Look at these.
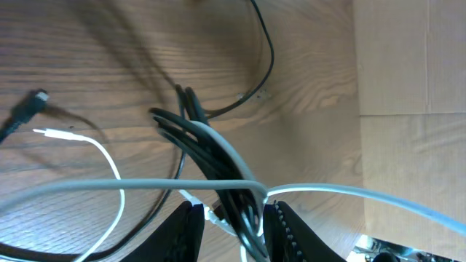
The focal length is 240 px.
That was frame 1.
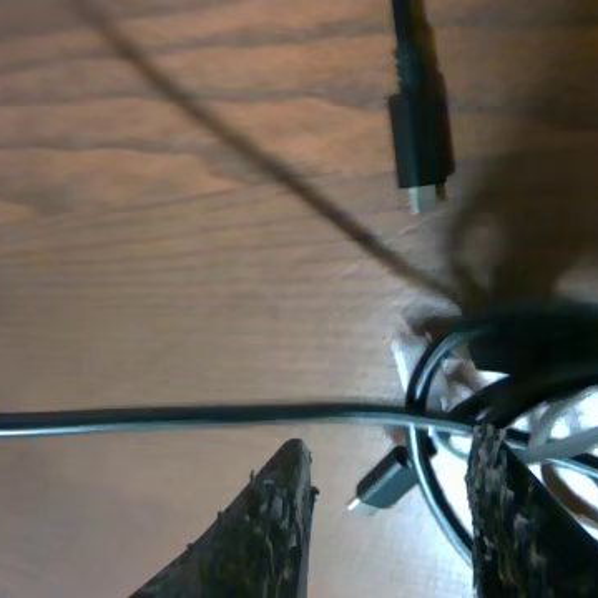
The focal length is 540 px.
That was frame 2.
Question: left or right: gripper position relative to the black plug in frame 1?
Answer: Right.

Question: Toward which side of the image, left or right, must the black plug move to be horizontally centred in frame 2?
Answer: Left.

